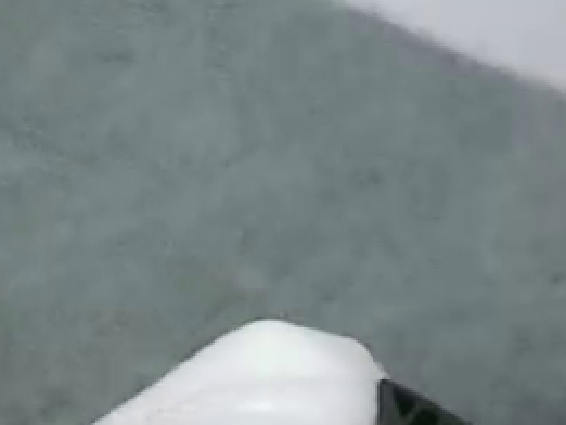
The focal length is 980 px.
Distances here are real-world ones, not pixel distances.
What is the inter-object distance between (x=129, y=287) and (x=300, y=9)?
16.7cm

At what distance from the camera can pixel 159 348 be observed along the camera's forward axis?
364mm

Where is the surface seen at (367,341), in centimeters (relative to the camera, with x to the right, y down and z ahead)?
(3.3, 5.1, 38.2)

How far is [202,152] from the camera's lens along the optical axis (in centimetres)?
41.3

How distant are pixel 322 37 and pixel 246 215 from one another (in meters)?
0.11

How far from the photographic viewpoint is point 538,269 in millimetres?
417

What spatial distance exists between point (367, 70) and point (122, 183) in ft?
0.42

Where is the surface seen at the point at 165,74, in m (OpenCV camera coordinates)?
(-0.049, -0.059, 0.431)

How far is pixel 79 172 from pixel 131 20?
8.3cm

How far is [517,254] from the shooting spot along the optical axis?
16.50 inches

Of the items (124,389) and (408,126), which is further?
(408,126)

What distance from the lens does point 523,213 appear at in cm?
43.2

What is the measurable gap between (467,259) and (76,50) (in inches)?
7.30

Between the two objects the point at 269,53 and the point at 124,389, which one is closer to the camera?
the point at 124,389

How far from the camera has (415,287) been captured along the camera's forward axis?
0.40m

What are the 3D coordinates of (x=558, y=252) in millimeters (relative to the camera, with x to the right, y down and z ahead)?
(122, 18, 424)

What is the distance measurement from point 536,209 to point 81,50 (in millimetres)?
209

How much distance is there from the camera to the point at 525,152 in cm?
45.1

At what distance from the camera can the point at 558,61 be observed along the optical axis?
47.7cm

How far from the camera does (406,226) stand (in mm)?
415

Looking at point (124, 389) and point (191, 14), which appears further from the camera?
point (191, 14)
